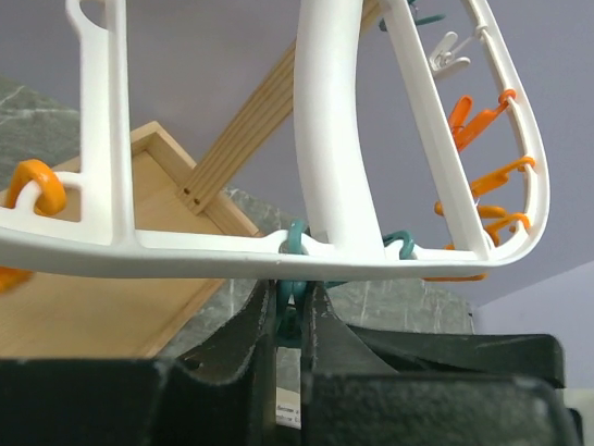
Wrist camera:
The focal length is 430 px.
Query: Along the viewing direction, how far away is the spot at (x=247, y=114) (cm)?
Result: Looks like 51.8 cm.
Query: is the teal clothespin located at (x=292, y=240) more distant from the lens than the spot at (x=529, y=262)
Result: No
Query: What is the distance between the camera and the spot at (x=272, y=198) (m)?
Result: 0.772 m from the camera.
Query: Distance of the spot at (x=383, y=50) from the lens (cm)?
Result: Maybe 54.5 cm.
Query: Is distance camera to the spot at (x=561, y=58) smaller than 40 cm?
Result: No
